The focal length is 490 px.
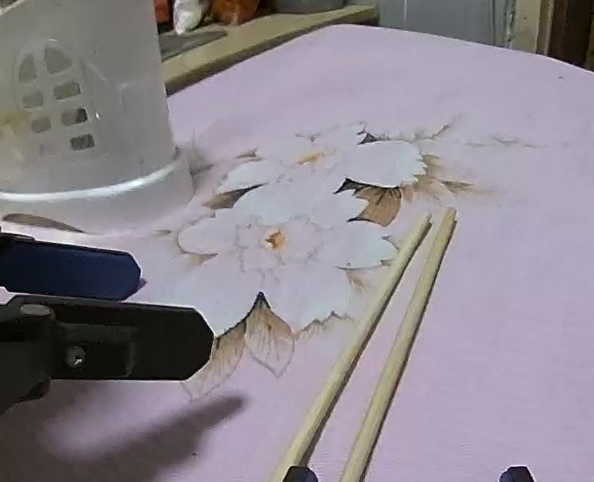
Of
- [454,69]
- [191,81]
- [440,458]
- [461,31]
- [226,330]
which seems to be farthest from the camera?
[461,31]

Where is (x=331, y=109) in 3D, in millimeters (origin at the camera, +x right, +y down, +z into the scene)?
(20, -88, 323)

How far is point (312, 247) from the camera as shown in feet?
0.658

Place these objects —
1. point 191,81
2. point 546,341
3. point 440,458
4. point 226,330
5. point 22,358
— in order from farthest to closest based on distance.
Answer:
point 191,81 > point 226,330 > point 546,341 > point 440,458 > point 22,358

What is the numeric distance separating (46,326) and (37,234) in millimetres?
193

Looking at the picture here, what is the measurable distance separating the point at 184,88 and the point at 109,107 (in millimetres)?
272

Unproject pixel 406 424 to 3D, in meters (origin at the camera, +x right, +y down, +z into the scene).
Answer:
(0.030, 0.051, 0.128)

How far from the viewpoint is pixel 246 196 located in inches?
9.48

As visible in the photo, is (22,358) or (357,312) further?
(357,312)

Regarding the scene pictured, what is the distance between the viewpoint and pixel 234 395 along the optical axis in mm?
146

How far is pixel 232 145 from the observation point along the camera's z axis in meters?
0.299

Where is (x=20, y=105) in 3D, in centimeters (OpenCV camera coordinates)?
(-14.4, -7.6, 22.0)

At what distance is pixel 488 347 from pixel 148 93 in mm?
187

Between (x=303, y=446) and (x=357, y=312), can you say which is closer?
(x=303, y=446)

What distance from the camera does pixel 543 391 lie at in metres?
0.128

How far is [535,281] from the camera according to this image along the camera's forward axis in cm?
16.8

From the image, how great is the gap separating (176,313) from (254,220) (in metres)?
0.105

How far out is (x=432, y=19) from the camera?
687mm

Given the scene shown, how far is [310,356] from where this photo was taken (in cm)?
15.6

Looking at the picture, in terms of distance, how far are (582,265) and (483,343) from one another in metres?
0.063

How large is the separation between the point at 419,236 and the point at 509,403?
8.9cm

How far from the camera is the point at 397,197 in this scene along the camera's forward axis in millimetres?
226

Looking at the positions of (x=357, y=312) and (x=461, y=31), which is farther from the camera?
(x=461, y=31)
